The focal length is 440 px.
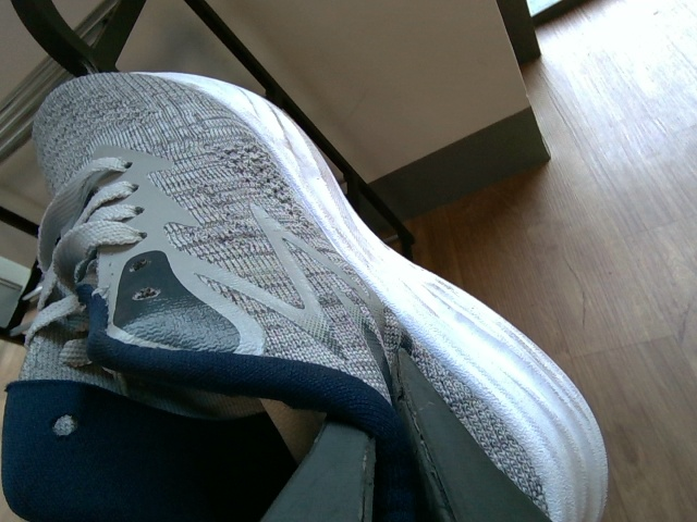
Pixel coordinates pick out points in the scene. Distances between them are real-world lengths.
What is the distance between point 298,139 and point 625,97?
0.70m

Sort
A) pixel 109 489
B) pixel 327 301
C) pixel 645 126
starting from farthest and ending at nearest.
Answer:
pixel 645 126 > pixel 109 489 > pixel 327 301

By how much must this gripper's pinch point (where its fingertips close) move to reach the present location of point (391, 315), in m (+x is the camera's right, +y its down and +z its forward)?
(0.003, -0.010, 0.010)

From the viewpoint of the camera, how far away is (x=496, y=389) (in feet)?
0.35

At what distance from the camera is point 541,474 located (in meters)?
0.09

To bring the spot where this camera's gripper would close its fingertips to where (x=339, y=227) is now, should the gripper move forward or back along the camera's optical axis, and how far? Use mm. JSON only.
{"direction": "forward", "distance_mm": 48}

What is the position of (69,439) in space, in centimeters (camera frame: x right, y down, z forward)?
(-7.7, 4.8, 11.8)

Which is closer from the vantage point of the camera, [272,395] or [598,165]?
[272,395]

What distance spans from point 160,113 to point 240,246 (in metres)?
0.09

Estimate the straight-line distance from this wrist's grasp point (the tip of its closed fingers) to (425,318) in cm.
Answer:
2.8

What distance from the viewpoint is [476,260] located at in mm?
673

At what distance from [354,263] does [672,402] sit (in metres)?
0.53

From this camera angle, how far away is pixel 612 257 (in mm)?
576

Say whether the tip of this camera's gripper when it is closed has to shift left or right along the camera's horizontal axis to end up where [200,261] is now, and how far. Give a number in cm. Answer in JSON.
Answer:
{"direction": "left", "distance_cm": 4.1}

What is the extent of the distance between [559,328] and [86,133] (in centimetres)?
57.1

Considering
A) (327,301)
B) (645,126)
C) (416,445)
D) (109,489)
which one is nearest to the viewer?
(416,445)

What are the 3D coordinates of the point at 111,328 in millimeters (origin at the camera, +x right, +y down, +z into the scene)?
(-45, 12, 82)

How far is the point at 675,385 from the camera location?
0.49 m

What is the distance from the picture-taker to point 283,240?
0.361 ft

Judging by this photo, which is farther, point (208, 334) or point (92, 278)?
point (92, 278)

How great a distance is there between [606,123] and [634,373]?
15.24 inches

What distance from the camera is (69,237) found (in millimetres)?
114

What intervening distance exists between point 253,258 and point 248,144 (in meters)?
0.07

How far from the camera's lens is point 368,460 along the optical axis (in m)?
0.07

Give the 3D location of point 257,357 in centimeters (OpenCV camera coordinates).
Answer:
(-1.5, 1.5, 7.3)

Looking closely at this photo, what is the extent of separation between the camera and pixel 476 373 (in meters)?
0.11

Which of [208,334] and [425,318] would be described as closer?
[208,334]
